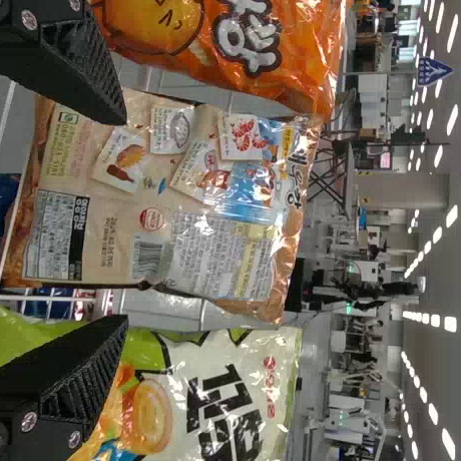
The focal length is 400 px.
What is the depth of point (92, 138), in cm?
25.9
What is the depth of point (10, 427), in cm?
8.6
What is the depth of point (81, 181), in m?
0.254
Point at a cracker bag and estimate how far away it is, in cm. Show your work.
Position in the image: (176, 200)
Edges: (24, 180), (300, 226)
Apparent size = sqrt((300 - 24)^2 + (226 - 180)^2) = 280 px
True size: about 19.6 cm
Distance = focal length * true size / apparent size = 400 * 19.6 / 280 = 28.0 cm
